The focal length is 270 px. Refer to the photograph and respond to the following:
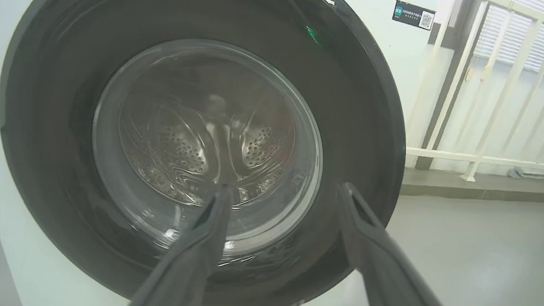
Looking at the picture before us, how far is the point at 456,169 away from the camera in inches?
66.51

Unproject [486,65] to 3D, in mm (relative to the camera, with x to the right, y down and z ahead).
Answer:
(1136, -464, 1333)

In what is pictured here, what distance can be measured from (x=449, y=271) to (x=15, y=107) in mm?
1170

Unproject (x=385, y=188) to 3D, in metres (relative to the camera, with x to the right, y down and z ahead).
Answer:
(0.138, 0.043, 0.322)

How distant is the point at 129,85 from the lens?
340 mm

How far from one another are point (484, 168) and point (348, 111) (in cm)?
187.3

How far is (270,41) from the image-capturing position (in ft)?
1.002

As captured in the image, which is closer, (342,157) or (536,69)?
(342,157)

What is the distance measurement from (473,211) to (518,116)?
0.666 meters

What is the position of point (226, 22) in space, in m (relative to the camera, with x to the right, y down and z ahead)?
(-0.050, -0.143, 0.291)

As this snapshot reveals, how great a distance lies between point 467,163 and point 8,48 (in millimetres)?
2078

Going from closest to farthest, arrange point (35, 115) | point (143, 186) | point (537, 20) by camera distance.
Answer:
point (35, 115), point (143, 186), point (537, 20)

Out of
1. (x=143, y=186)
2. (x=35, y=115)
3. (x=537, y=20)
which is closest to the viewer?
(x=35, y=115)

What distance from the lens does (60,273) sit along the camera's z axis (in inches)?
16.43

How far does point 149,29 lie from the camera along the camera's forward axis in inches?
11.42

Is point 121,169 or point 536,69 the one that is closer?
point 121,169

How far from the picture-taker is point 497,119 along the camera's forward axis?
1474mm

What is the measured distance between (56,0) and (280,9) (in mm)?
214

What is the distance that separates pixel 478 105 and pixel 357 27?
162.4cm

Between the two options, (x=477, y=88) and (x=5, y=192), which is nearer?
(x=5, y=192)

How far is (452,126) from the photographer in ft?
4.973

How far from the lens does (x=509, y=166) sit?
1.663 meters

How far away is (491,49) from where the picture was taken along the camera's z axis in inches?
51.33
